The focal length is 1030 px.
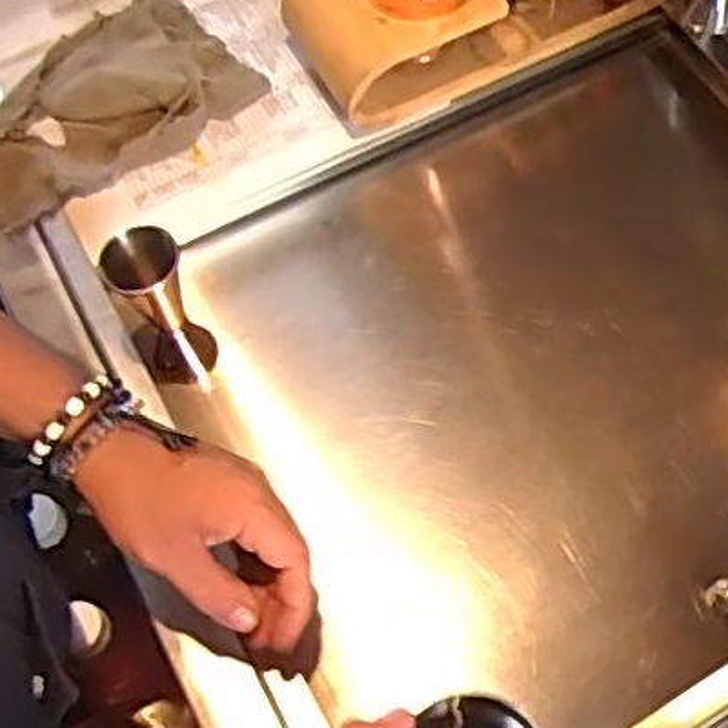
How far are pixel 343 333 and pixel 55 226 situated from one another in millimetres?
210

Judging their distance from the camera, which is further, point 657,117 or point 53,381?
point 657,117

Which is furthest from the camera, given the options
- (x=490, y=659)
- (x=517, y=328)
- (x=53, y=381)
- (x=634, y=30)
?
(x=634, y=30)

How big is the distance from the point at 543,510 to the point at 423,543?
0.076 m

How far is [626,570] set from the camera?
24.30 inches

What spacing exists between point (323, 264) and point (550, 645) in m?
0.296

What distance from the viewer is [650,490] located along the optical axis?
63.2 centimetres

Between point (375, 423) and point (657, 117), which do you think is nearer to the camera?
point (375, 423)

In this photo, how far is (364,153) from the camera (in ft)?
2.418

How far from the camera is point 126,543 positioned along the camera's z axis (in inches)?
19.63

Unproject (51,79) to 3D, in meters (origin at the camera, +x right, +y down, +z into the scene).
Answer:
(-0.228, -0.208, 0.748)

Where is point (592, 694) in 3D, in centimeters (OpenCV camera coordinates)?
(13.0, 18.8, 59.1)

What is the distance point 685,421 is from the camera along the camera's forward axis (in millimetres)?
648

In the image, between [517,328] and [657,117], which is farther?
[657,117]

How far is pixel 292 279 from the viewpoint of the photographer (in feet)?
2.345

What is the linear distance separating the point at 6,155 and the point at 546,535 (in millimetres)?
453

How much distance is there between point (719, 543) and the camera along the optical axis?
633 millimetres

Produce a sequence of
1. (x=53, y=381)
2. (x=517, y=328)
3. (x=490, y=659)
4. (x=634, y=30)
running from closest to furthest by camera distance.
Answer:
(x=53, y=381) → (x=490, y=659) → (x=517, y=328) → (x=634, y=30)

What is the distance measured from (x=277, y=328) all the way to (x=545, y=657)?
0.884 ft

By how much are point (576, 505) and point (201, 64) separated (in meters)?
0.411

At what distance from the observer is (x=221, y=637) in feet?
1.930

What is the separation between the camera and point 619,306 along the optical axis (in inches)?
27.12

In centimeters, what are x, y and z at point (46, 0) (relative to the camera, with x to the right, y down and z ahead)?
(-24.7, -28.2, 79.4)
